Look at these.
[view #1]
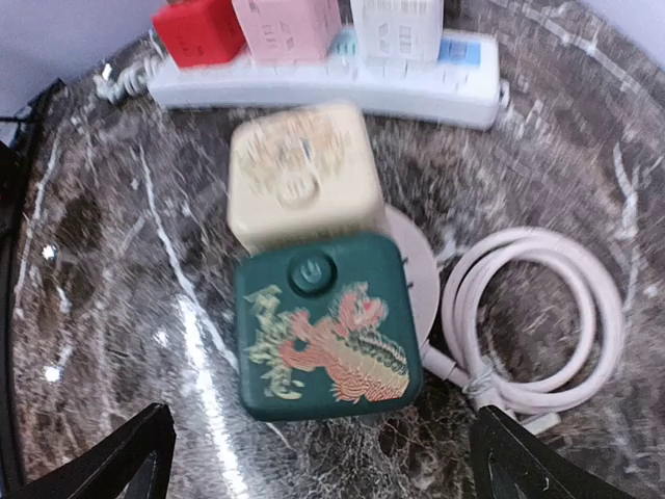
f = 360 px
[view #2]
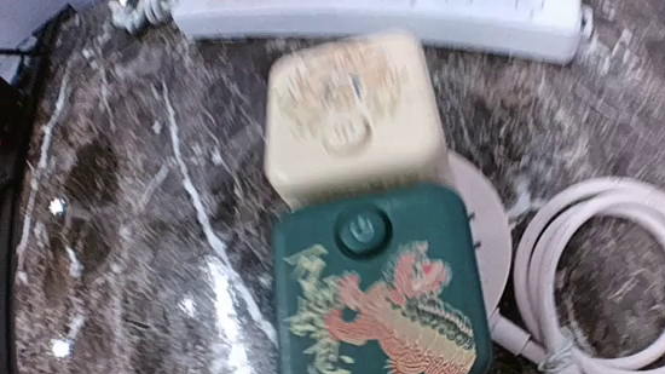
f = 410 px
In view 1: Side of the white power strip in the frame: right.
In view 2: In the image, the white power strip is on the right.
